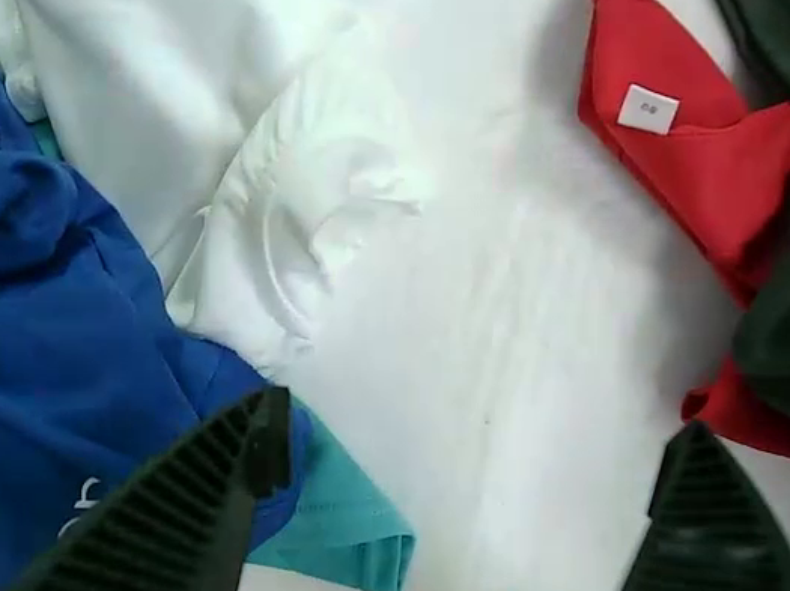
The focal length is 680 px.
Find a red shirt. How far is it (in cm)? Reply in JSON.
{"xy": [701, 146], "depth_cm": 21.3}
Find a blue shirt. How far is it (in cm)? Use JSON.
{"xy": [9, 297], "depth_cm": 19.9}
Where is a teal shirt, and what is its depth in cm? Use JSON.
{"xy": [348, 524], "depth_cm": 26.1}
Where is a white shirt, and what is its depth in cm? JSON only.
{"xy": [218, 104], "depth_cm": 22.6}
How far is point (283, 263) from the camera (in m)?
0.210
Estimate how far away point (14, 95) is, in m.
0.251
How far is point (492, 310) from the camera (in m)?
0.259
